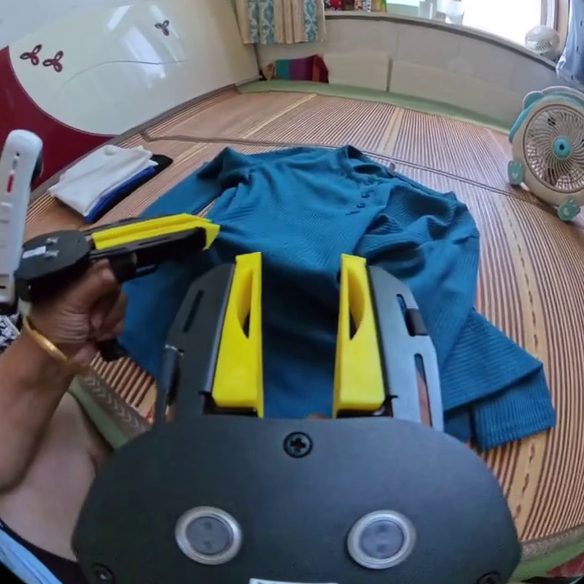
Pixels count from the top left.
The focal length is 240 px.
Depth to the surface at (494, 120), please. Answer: Roughly 815 mm.
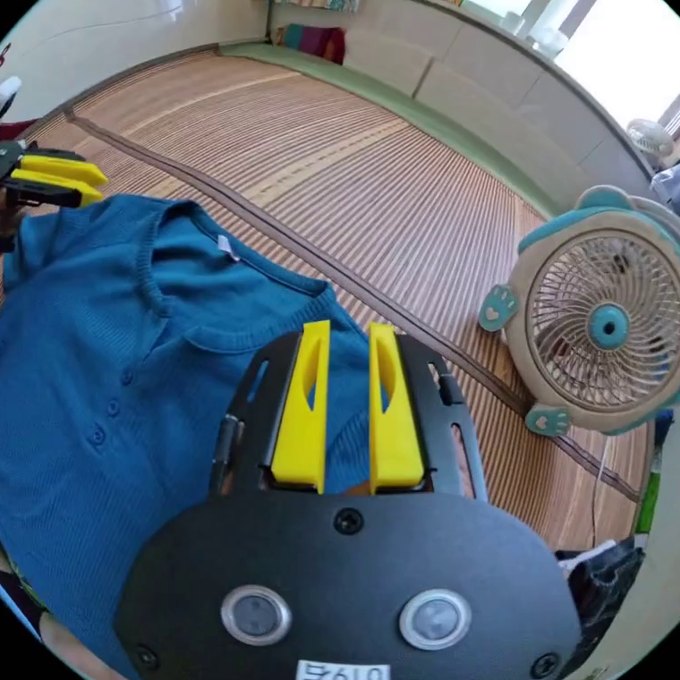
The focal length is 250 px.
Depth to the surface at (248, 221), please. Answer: Roughly 304 mm.
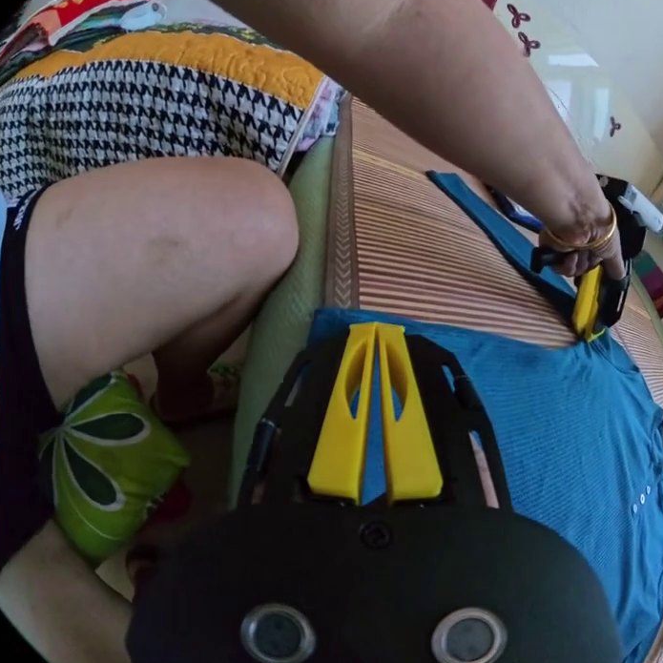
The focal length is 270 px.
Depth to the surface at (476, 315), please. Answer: Roughly 277 mm.
